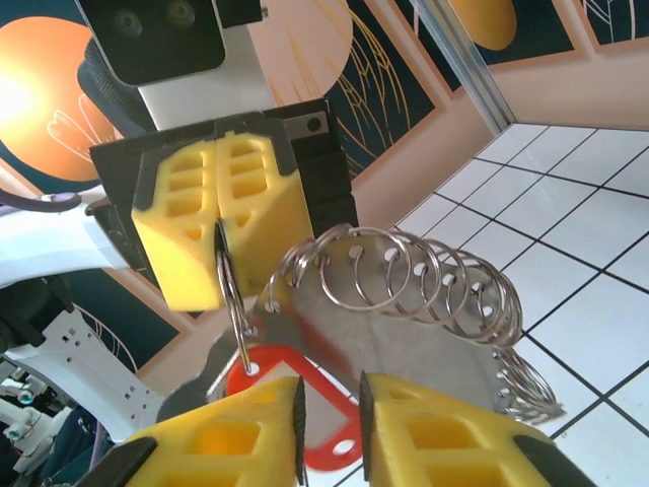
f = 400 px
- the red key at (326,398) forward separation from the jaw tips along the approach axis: 0.012 meters
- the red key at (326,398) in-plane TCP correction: left 0.002 meters, then down 0.014 meters
